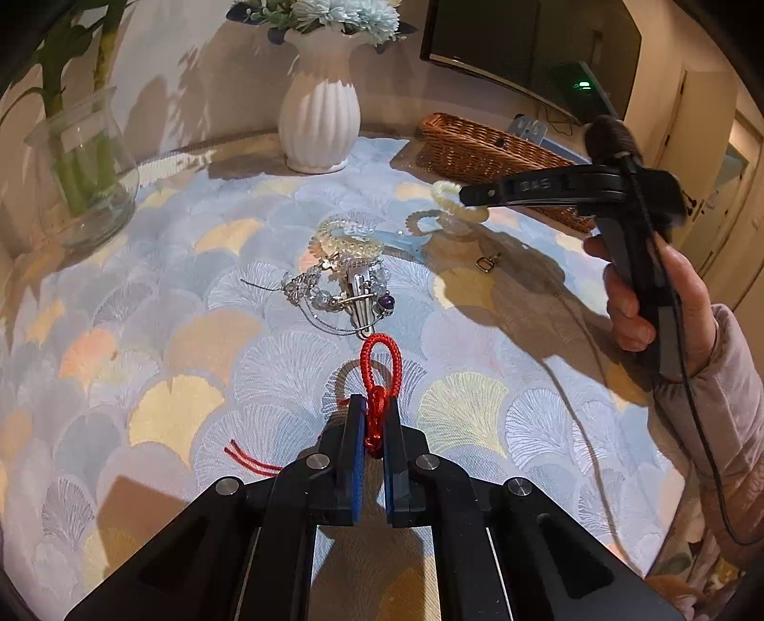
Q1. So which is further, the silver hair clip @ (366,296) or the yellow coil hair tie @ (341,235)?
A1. The yellow coil hair tie is further.

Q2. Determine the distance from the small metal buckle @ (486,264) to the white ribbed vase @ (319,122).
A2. I get 217 millimeters.

